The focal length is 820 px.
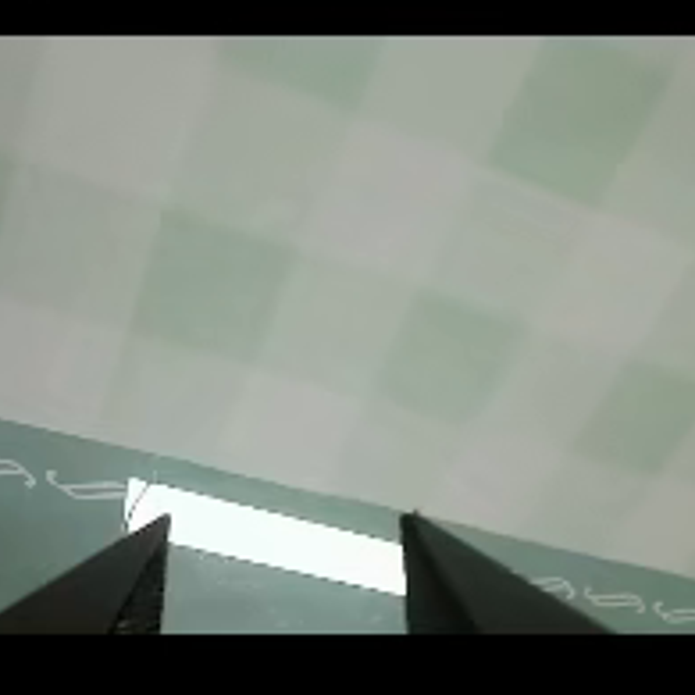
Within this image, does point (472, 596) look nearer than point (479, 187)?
Yes

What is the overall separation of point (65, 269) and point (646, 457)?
0.219 m

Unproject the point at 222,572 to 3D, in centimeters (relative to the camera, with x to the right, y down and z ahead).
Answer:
(-4.7, 8.5, 30.4)

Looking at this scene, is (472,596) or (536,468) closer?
(472,596)

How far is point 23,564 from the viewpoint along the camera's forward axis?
0.280m

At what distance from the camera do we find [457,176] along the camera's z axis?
24.0 centimetres

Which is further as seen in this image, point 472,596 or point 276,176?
point 276,176

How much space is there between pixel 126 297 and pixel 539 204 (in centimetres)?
12.6

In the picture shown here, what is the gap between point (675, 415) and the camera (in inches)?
12.03

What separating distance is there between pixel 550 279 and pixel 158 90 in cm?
13.3

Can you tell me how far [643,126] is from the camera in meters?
0.245

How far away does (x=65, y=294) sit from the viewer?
0.234m

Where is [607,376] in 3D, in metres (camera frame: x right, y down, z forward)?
(0.089, 0.010, 0.289)

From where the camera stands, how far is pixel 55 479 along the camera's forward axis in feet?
0.871

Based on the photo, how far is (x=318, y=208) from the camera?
0.237 metres

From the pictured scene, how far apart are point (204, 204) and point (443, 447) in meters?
0.123

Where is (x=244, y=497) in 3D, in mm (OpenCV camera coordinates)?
(-37, 53, 287)

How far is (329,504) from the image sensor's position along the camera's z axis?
0.296m

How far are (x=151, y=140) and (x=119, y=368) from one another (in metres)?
0.073

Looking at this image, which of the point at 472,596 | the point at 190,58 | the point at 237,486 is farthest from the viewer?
the point at 237,486

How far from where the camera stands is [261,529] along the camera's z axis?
0.296 meters

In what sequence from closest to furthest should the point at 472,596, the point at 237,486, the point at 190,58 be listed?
the point at 472,596
the point at 190,58
the point at 237,486

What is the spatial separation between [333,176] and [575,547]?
0.619ft
